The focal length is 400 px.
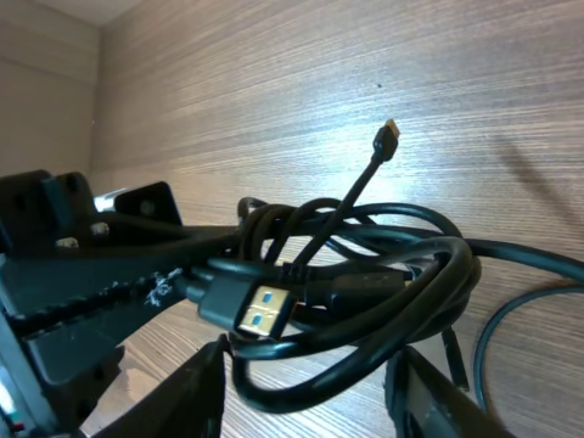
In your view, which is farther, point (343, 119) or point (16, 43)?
point (16, 43)

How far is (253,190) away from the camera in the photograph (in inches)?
17.85

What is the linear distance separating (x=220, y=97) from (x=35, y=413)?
0.421 m

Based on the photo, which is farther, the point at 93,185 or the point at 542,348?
the point at 93,185

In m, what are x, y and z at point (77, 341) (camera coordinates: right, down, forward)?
(-0.074, 0.042, 0.139)

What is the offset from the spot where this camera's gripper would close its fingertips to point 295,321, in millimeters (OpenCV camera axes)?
(-3, -1, 35)

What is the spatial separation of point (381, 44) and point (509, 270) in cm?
21.6

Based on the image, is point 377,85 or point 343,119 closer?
point 377,85

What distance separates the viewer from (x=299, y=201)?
403mm

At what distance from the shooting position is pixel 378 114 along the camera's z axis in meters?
0.341

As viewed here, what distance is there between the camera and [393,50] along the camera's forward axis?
13.11 inches

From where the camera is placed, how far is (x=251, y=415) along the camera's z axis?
448 millimetres

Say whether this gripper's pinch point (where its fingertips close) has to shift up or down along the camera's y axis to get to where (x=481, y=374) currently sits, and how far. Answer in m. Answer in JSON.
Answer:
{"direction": "down", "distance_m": 0.077}

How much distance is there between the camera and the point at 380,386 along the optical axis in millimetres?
335

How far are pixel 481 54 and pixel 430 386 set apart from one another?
0.286 meters

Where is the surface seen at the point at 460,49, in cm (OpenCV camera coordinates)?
(12.9, -13.0, 29.3)

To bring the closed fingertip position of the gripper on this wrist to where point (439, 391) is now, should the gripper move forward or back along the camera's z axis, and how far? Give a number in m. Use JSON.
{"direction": "back", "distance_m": 0.027}

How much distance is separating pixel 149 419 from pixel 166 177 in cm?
55.8

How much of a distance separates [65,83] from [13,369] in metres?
0.748

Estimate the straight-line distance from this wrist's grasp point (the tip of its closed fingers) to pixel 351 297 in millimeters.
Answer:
36

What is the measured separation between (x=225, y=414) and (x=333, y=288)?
0.422 metres

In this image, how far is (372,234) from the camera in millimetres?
175

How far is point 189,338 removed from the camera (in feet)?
1.764

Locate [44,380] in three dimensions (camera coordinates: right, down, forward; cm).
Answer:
(-8.6, 5.6, 14.1)

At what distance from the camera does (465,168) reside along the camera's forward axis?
289 millimetres

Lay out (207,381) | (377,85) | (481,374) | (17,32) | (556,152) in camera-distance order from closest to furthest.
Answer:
(207,381) → (556,152) → (481,374) → (377,85) → (17,32)

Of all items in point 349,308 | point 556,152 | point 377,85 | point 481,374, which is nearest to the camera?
point 349,308
